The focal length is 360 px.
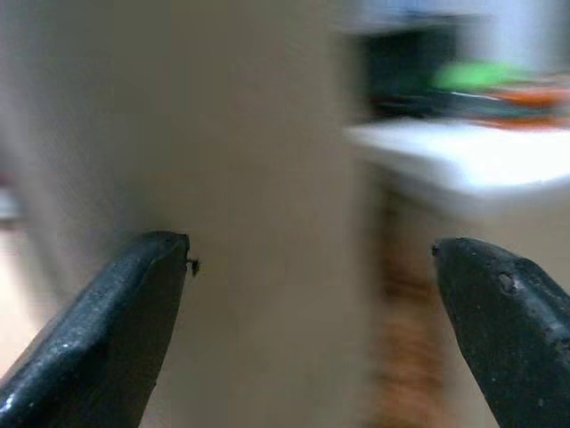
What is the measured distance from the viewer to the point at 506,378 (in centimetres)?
7.1

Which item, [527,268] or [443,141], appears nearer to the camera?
[527,268]

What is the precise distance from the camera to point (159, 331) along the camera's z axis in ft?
0.270

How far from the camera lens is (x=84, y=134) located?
0.083 m

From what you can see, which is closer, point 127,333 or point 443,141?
point 127,333

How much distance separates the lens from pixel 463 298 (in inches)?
3.41

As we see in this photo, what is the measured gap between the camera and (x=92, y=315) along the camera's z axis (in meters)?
0.061

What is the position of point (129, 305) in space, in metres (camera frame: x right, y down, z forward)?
(-0.028, 0.018, 0.066)

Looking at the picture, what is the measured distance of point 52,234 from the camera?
8.2cm

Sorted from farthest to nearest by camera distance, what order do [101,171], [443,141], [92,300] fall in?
[443,141], [101,171], [92,300]

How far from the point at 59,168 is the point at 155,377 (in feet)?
0.171

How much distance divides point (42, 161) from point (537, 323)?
0.103 meters

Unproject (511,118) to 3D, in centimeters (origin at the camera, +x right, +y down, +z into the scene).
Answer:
(54.3, -21.6, 83.8)

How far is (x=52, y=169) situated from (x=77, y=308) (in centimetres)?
3.5

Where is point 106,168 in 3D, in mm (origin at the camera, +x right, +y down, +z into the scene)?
(-42, -10, 86)

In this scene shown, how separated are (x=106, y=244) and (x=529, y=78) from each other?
1.134 meters

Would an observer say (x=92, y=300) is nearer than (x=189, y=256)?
Yes

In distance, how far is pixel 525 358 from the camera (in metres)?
0.065

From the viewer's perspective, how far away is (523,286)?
69 millimetres

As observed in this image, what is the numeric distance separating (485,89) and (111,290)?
3.362 feet

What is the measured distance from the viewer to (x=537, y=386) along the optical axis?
6.4cm

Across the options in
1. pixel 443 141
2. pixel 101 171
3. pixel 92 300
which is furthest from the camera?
pixel 443 141
